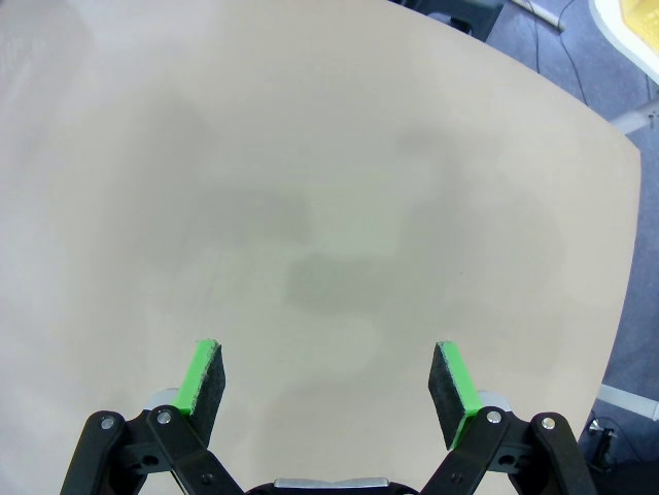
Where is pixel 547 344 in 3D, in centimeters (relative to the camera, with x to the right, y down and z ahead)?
(18.0, 7.5, 26.9)

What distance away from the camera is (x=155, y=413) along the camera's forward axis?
85mm

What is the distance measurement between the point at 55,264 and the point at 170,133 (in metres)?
0.140

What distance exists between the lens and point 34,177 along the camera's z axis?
9.43 inches

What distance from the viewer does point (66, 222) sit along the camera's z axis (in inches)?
9.47

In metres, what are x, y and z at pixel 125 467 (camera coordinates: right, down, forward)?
(-0.055, 0.057, 0.077)

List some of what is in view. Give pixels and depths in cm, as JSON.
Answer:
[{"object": "bare table", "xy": [310, 155], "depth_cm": 26.1}]

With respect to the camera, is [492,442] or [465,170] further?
[465,170]

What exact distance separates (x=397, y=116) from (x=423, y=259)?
11.1 cm

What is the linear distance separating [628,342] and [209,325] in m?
1.700

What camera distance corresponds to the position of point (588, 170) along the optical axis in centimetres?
28.3

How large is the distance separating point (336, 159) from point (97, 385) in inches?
9.90

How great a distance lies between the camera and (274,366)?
249 millimetres

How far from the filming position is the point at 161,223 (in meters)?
0.248

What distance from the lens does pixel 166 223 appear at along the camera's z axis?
248mm

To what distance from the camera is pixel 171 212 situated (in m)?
0.249

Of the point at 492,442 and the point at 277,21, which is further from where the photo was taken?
the point at 277,21
